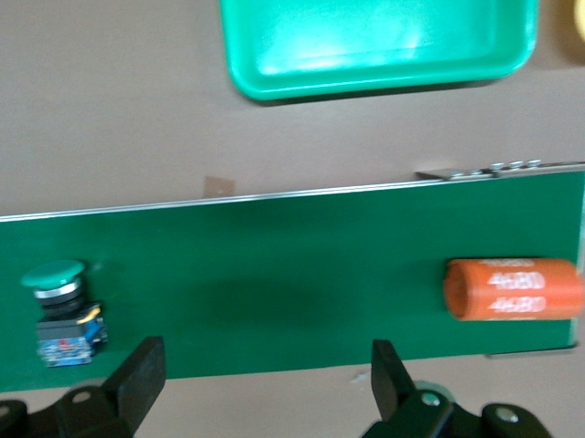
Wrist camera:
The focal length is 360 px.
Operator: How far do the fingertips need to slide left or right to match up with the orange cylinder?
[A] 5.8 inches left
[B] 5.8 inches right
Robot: B
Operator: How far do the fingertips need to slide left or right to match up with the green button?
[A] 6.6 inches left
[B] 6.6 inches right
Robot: A
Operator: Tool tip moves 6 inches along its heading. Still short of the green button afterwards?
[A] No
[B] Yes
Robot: A
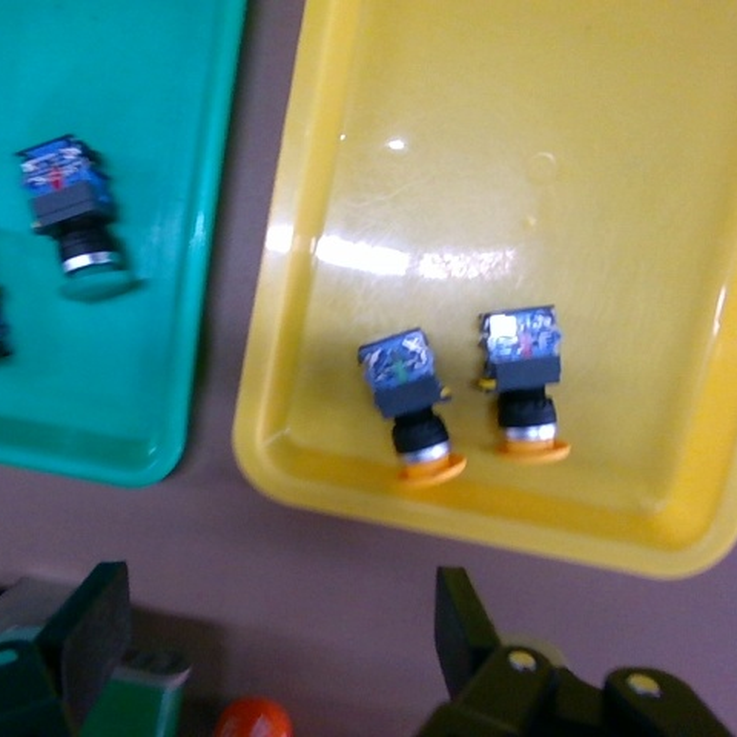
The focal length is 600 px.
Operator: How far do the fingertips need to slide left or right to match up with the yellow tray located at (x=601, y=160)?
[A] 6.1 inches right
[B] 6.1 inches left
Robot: A
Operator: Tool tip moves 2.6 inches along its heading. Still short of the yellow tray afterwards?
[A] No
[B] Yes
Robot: B
